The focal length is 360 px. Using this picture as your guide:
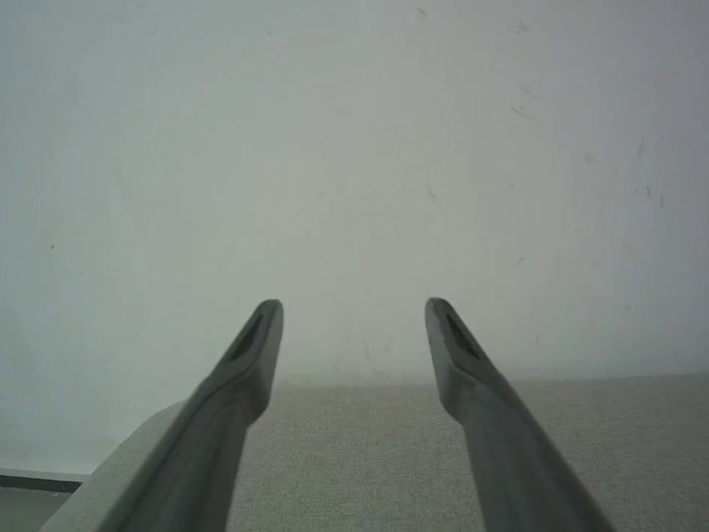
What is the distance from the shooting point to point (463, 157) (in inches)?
18.60

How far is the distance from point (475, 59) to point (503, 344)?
409 mm

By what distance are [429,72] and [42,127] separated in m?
0.588

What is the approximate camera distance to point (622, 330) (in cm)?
52.7

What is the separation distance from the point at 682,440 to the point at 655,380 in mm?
101

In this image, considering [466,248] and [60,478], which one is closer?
[466,248]

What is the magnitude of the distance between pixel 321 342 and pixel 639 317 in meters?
0.490

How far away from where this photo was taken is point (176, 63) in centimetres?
49.1

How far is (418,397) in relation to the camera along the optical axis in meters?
0.427

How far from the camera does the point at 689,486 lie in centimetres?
25.4

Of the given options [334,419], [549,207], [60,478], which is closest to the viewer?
[334,419]

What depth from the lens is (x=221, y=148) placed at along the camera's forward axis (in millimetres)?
524

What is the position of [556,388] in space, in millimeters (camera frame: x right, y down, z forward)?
(224, 136, 396)

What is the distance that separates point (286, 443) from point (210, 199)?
362 millimetres

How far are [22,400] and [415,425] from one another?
2.961 feet

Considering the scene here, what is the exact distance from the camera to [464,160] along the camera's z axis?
47.4 cm

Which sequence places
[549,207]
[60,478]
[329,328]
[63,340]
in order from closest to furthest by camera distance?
[549,207] < [329,328] < [63,340] < [60,478]

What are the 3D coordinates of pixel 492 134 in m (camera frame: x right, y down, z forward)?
(0.178, -0.170, 0.456)

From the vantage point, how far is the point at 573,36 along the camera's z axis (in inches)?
15.78

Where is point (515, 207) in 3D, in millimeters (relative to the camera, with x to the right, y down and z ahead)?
(219, -79, 486)

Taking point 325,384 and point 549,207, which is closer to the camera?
point 549,207

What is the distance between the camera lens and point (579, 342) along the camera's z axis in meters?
0.544

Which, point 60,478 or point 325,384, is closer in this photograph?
point 325,384
